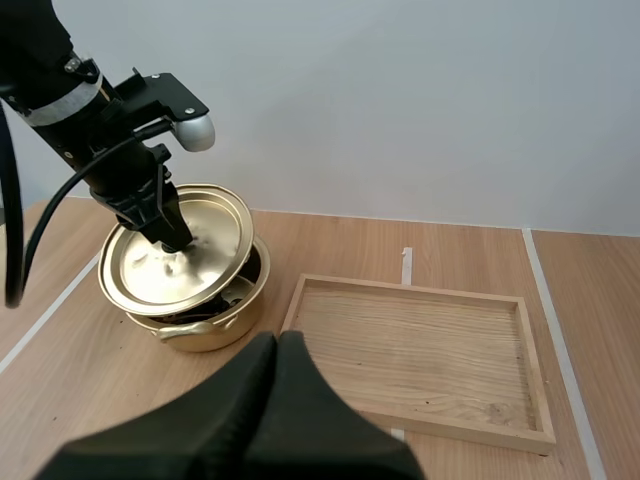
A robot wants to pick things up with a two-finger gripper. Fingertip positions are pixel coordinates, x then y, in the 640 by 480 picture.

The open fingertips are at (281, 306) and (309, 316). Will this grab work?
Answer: No

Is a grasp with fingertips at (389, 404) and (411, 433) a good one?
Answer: No

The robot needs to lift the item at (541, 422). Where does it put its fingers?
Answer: [[395, 435], [398, 401]]

